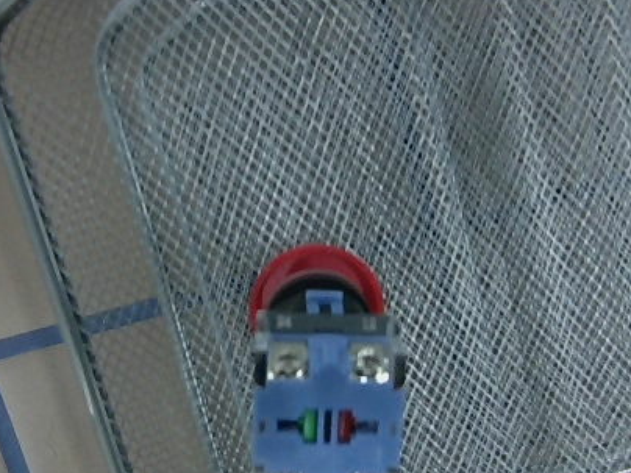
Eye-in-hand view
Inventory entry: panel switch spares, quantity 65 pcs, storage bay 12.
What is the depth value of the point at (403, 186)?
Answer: Approximately 0.335 m.
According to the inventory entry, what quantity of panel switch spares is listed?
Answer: 65 pcs
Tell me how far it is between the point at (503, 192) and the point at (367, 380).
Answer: Somewhere around 0.160 m.
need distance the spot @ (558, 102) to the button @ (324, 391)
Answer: It comes to 0.197 m.
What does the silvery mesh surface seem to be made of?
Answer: metal wire
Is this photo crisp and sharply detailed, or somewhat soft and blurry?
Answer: somewhat soft and blurry
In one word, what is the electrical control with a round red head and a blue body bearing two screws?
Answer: button
